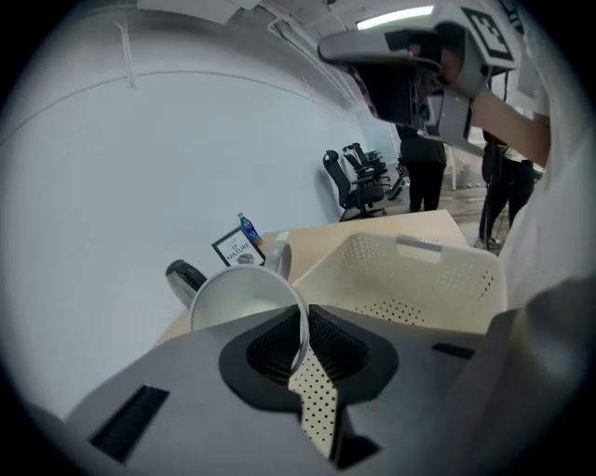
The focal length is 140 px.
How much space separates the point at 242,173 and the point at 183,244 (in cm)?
64.4

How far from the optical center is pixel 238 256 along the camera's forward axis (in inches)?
22.97

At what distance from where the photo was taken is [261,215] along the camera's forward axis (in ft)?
3.617

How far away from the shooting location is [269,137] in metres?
1.106

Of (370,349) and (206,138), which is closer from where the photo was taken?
(370,349)

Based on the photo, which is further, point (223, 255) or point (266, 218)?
point (266, 218)

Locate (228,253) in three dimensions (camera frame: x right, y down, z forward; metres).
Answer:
(-0.304, 0.066, 0.563)

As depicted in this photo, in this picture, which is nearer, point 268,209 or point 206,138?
point 206,138

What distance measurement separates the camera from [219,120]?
0.757 metres

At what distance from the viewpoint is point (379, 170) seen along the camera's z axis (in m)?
2.942

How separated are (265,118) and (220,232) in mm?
1119

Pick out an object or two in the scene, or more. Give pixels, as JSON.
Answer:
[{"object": "basket", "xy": [424, 273]}, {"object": "cup", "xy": [241, 300]}]

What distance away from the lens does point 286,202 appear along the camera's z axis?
1.313 meters

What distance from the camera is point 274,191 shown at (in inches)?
47.13

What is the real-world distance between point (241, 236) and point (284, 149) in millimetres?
1112

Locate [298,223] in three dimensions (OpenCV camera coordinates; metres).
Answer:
(-0.013, -0.150, 1.443)

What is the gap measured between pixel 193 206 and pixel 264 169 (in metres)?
0.640

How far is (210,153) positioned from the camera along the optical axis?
2.496 ft
